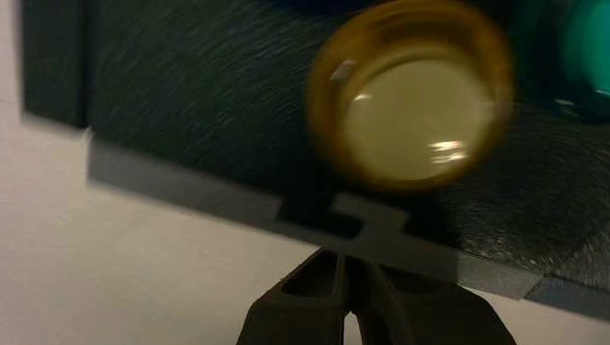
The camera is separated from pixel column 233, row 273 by 8.6 inches.
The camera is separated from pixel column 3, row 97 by 6.6 inches.
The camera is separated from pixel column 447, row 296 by 3.3 inches.
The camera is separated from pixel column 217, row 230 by 8.0 inches.
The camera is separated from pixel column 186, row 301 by 9.2 inches.
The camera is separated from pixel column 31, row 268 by 8.8 inches.
